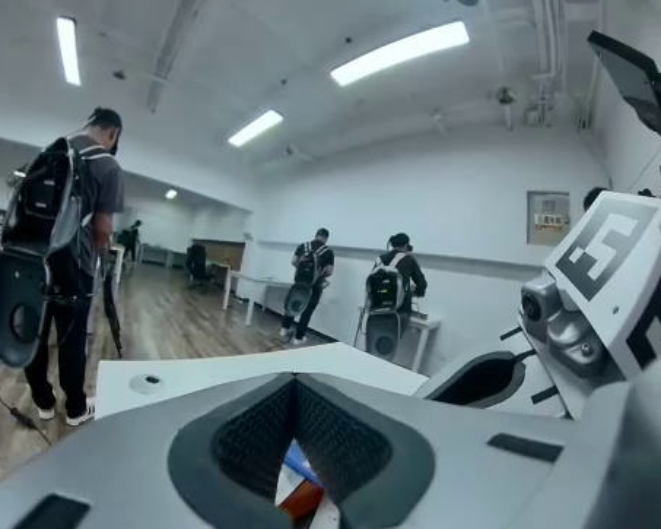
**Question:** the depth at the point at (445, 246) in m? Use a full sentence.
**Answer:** From the look of it, the point at (445, 246) is 2.43 m from the camera.

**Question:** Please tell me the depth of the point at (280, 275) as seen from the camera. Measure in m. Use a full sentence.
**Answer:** Seen from the camera, the point at (280, 275) lies at a depth of 4.04 m.

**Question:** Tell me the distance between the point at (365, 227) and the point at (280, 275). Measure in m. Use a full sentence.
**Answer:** From the point at (365, 227) to the point at (280, 275) it is 1.85 m.

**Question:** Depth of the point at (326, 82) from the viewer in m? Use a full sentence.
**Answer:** The point at (326, 82) lies at roughly 2.32 m from the camera.

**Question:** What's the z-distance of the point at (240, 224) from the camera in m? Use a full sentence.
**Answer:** In camera coordinates, the point at (240, 224) has a depth of 4.98 m.

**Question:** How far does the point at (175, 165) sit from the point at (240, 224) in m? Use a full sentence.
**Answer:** Going straight from the point at (240, 224) to the point at (175, 165) covers 2.04 m.

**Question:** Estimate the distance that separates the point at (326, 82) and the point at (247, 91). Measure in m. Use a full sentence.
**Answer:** The actual distance between the point at (326, 82) and the point at (247, 91) is close to 1.17 m.

